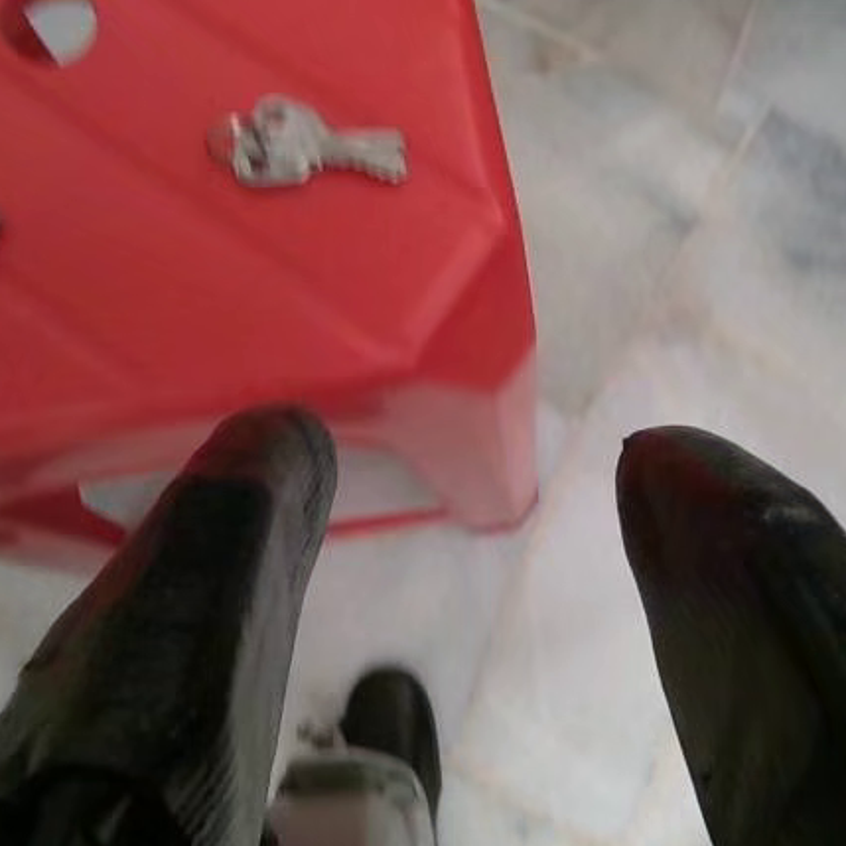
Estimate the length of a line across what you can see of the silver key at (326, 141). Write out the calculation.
Real span: about 4.9 cm
Edge pixels: (233, 141), (403, 141)
Apparent span = 403 - 233 = 170 px
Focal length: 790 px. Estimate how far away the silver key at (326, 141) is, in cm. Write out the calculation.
Depth = focal length * real span / apparent span = 790 * 4.9 / 170 = 22.8 cm
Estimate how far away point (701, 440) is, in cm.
9.1
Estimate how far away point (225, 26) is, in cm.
24.4
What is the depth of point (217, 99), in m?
0.239
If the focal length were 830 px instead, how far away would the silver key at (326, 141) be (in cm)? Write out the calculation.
Depth = focal length * real span / apparent span = 830 * 4.9 / 170 = 23.9 cm
